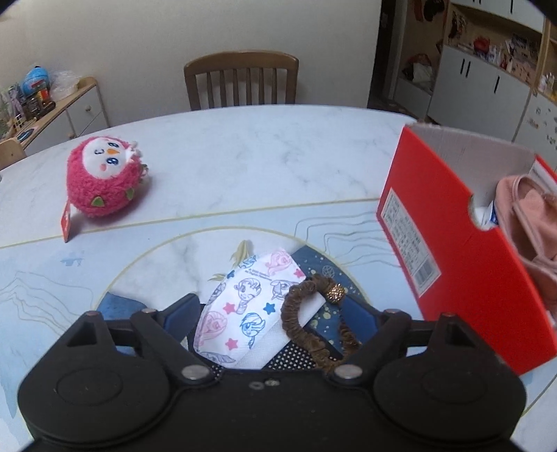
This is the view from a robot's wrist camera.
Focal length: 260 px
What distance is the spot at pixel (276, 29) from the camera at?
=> Maybe 0.824 m.
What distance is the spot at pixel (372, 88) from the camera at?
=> Maybe 2.559 m.
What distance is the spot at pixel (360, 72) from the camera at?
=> Maybe 1.025 m.
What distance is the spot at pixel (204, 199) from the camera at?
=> Maybe 0.281 m.
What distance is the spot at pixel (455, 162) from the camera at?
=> Maybe 0.224 m.
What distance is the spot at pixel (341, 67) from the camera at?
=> Maybe 0.998 m.
